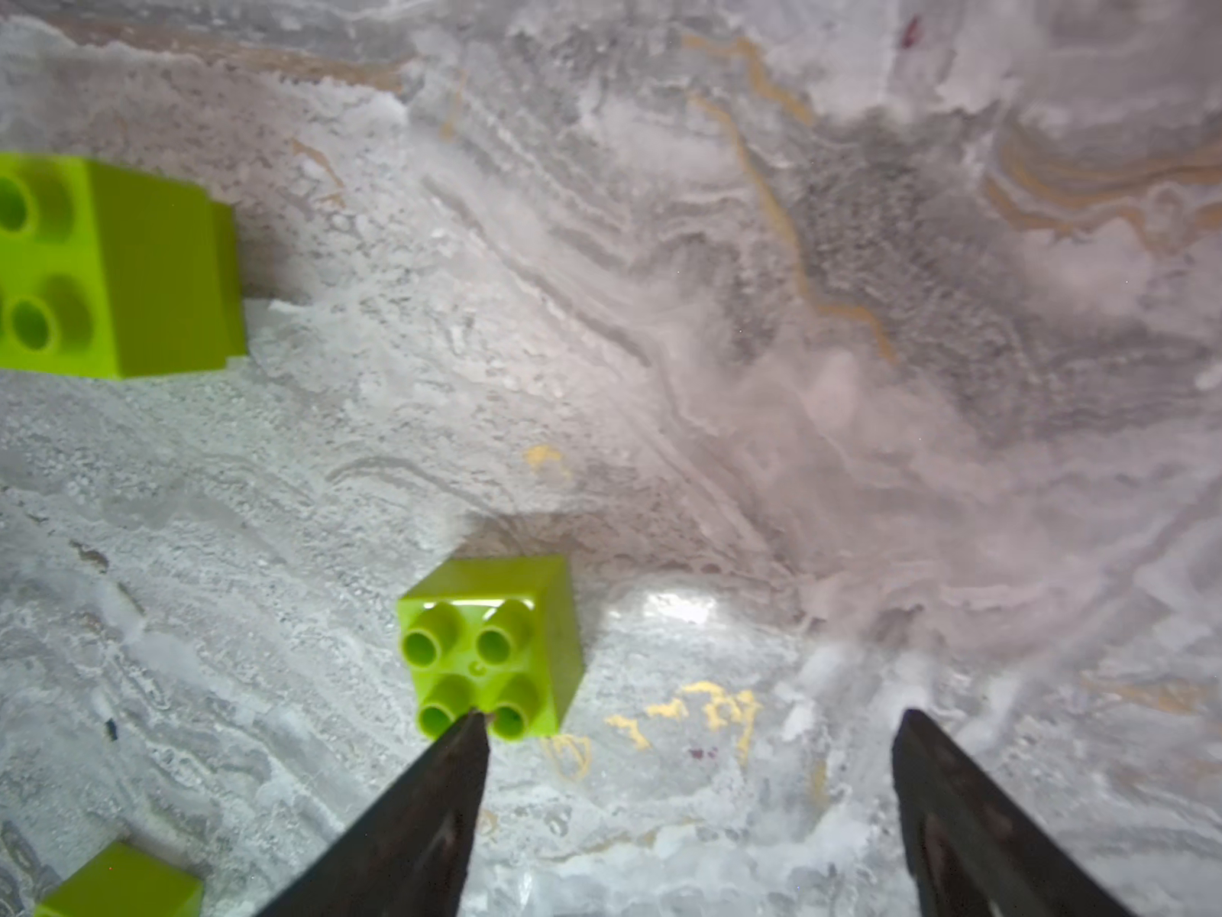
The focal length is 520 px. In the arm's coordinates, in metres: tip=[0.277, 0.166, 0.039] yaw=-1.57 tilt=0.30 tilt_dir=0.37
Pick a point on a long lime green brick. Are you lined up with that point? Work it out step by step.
Long lime green brick: at (94, 265)
Spot straight below the gripper: (699, 647)
Gap right in the picture ≈ -0.093 m
Gap up in the picture ≈ 0.078 m
Picture right, in the arm's axes = (cos(yaw), sin(yaw)) = (cos(-1.57), sin(-1.57)) = (0.001, -1.000)
Picture up, in the arm's axes = (-sin(yaw), cos(yaw)) = (1.000, 0.001)
Move = gap right × picture right + gap up × picture up = -0.093 × (0.001, -1.000) + 0.078 × (1.000, 0.001) = (0.078, 0.093) m
Goal = tip + move = (0.277, 0.166) + (0.078, 0.093) = (0.355, 0.259) m
Length of the move = √(0.078² + 0.093²) = 0.121 m
Lined up (within 0.02 m)? 0.121 ≥ 0.02, so no
